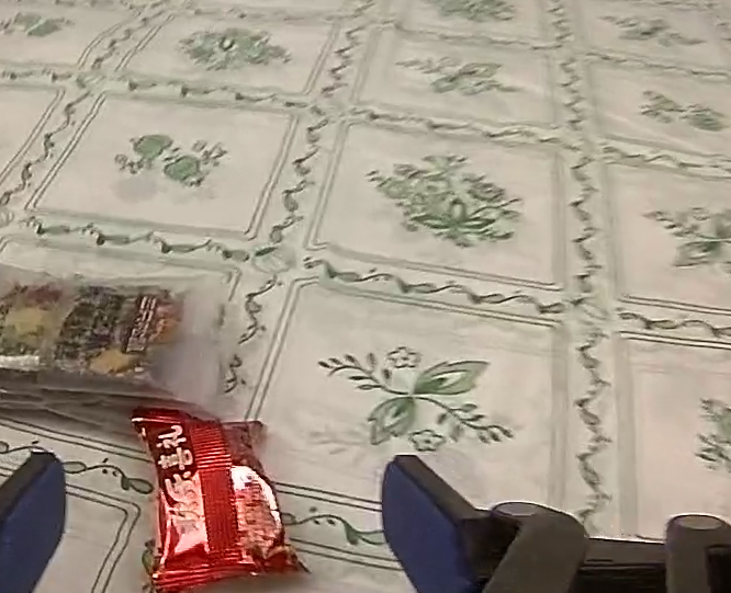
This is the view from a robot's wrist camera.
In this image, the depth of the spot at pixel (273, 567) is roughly 17 centimeters.
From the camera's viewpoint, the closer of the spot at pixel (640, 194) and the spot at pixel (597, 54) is the spot at pixel (640, 194).
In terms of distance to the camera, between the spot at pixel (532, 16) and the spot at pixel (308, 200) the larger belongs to the spot at pixel (532, 16).
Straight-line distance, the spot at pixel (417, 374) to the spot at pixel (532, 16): 25 centimeters.
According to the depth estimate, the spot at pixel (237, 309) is 24 centimeters from the camera.
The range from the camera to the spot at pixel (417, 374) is 23 centimeters.
